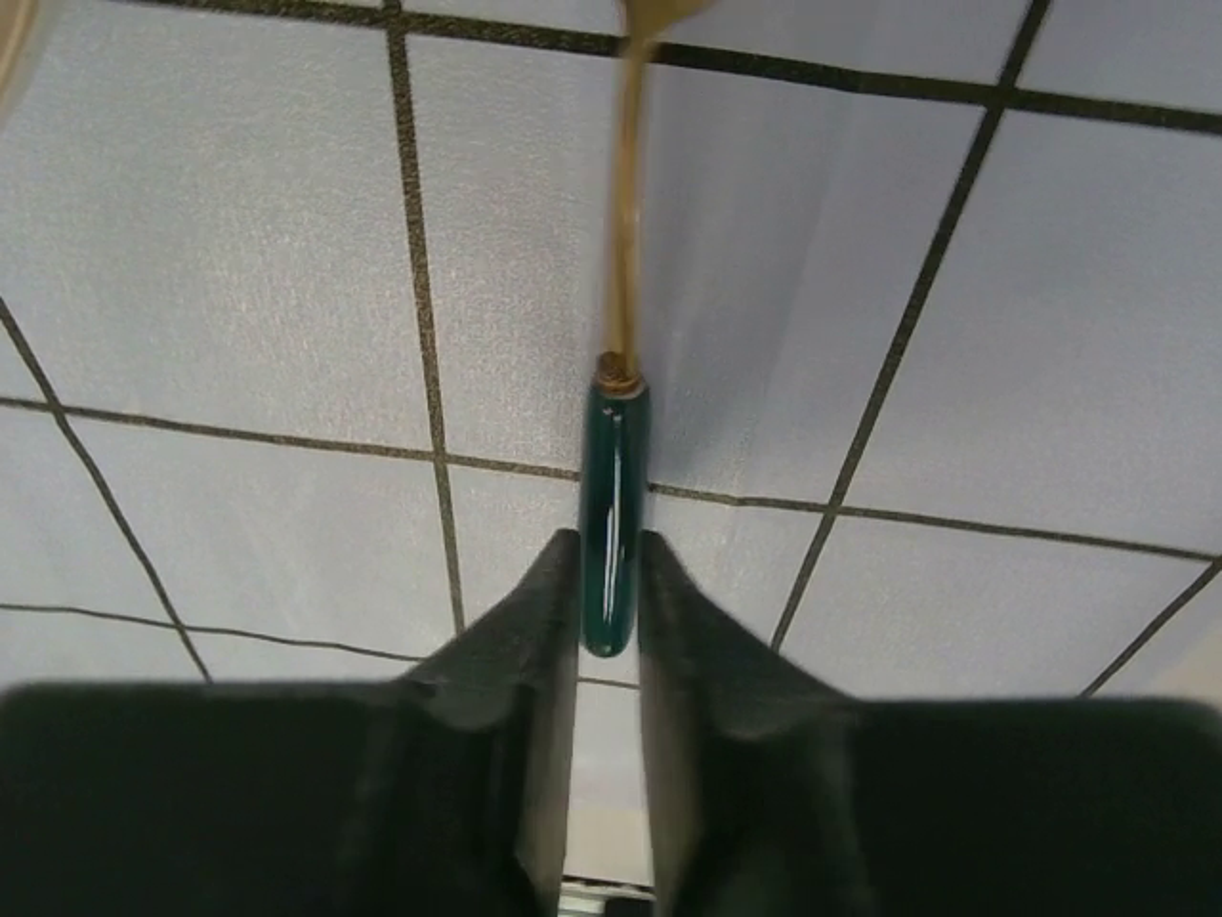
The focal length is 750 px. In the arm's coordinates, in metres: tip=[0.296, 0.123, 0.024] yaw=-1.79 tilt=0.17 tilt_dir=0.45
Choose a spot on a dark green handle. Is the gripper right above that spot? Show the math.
Dark green handle: pixel (617, 419)
Spot straight below the gripper: (607, 542)
Gap right in the picture ≈ 0.001 m
Gap up in the picture ≈ 0.027 m
Picture right, in the arm's axes = (cos(yaw), sin(yaw)) = (cos(-1.79), sin(-1.79)) = (-0.217, -0.976)
Picture up, in the arm's axes = (-sin(yaw), cos(yaw)) = (0.976, -0.217)
Move = gap right × picture right + gap up × picture up = 0.001 × (-0.217, -0.976) + 0.027 × (0.976, -0.217) = (0.026, -0.007) m
New position = tip + move = (0.296, 0.123) + (0.026, -0.007) = (0.322, 0.116) m
Distance to move = √(0.026² + (-0.007)²) = 0.027 m
Lined up (within 0.02 m)? 0.027 ≥ 0.02, so no
